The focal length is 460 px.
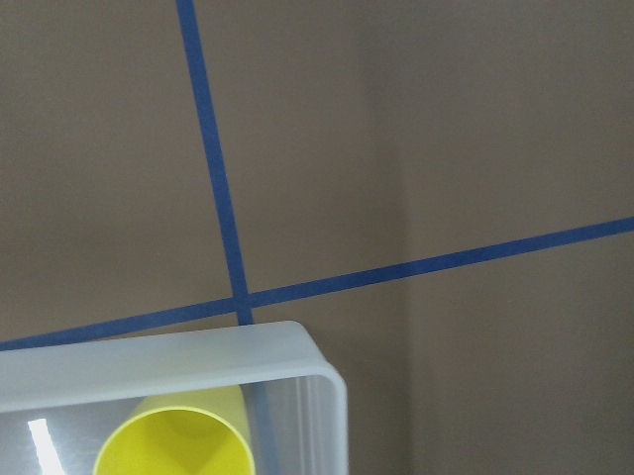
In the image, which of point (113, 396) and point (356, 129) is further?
point (356, 129)

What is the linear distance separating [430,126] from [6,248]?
299 mm

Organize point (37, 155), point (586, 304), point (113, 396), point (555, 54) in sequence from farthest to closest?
point (586, 304)
point (555, 54)
point (37, 155)
point (113, 396)

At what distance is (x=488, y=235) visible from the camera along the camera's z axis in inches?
13.54

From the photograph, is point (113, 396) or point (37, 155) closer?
point (113, 396)

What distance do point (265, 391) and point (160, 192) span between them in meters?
0.16

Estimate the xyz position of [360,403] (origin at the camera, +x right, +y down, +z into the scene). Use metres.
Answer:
(0.032, 0.124, 0.349)

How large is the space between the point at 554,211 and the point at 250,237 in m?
0.23

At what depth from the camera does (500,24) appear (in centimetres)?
32.5

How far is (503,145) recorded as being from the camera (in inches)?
13.24

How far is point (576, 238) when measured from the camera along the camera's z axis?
1.156 feet

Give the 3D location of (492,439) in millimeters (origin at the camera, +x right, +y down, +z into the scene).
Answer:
(140, 160, 367)

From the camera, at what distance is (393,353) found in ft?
1.14

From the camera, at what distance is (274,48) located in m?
0.31

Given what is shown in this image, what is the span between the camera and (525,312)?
0.36m

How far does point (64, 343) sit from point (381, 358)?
0.733 feet

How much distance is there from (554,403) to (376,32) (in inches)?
12.48

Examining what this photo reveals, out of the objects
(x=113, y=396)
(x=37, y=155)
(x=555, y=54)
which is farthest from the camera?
(x=555, y=54)

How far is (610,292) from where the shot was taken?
1.192ft

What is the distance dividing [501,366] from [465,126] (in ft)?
0.61

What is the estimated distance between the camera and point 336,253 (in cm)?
33.1

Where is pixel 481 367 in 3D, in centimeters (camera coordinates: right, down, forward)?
(12.8, 9.9, 35.7)
